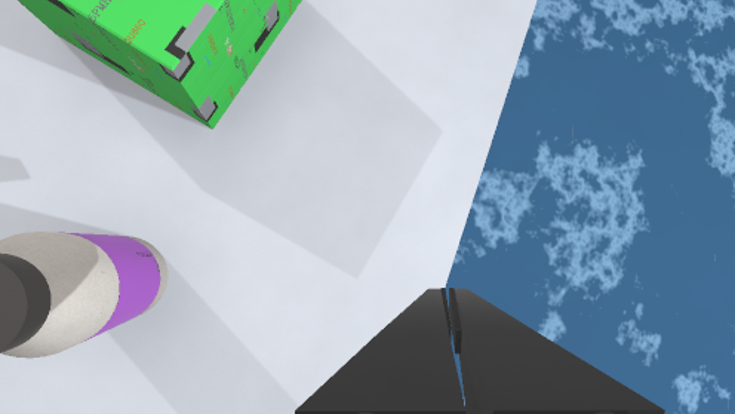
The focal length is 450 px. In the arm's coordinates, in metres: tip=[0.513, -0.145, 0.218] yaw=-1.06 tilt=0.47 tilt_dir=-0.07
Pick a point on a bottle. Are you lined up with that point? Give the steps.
Bottle: at (70, 288)
Spot straight below the gripper: (369, 271)
Error right in the picture ~ -0.116 m
Error up in the picture ~ 0.002 m
Picture right, in the arm's axes = (cos(yaw), sin(yaw)) = (cos(-1.06), sin(-1.06)) = (0.489, -0.872)
Picture up, in the arm's axes = (-sin(yaw), cos(yaw)) = (0.872, 0.489)
Move = error right * picture right + error up * picture up = -0.116 * (0.489, -0.872) + 0.002 * (0.872, 0.489) = (-0.055, 0.102) m
Goal = tip + move = (0.513, -0.145) + (-0.055, 0.102) = (0.458, -0.043) m
Length of the move = sqrt((-0.055)**2 + 0.102**2) = 0.116 m
Lined up (within 0.02 m)? 0.116 >= 0.02, so no
